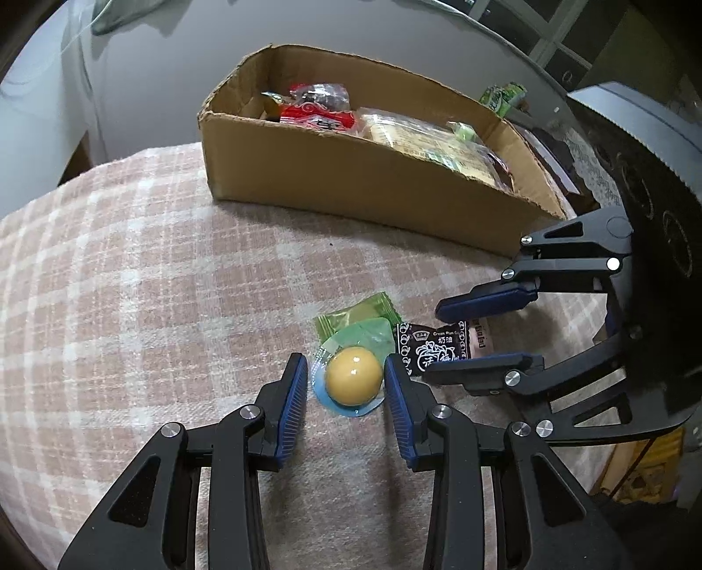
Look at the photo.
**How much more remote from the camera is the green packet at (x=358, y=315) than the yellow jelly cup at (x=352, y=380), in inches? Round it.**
1 inch

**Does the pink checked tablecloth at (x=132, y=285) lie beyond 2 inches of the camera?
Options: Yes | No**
Yes

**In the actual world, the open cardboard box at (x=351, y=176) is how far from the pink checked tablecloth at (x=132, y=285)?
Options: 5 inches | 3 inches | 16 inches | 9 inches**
5 inches

